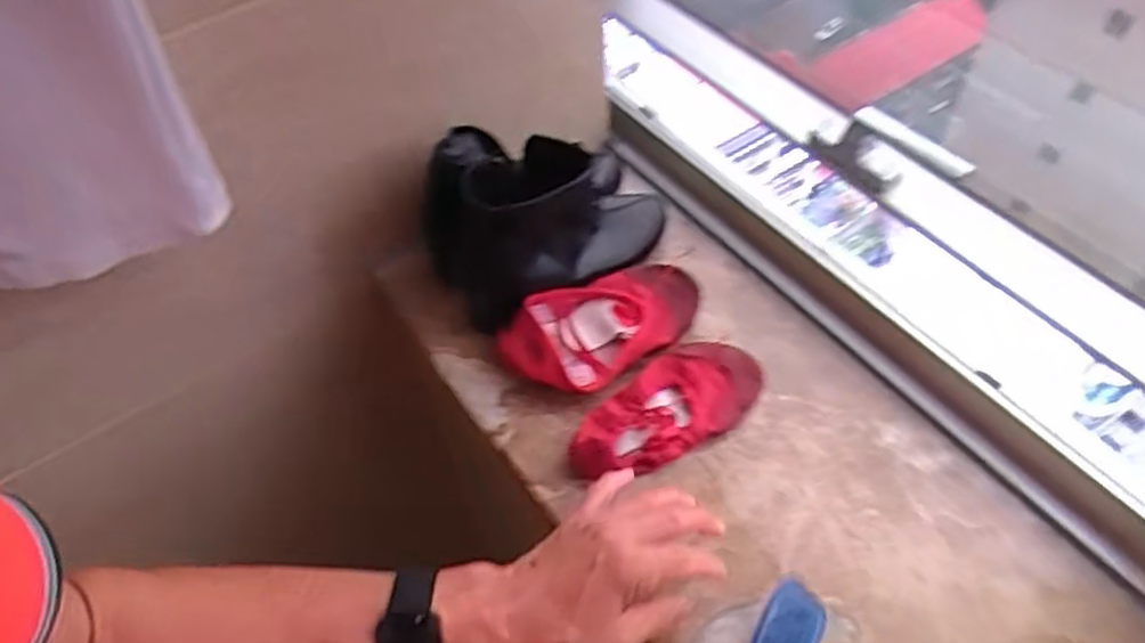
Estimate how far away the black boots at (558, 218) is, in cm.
64.2
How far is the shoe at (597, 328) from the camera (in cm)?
63.7
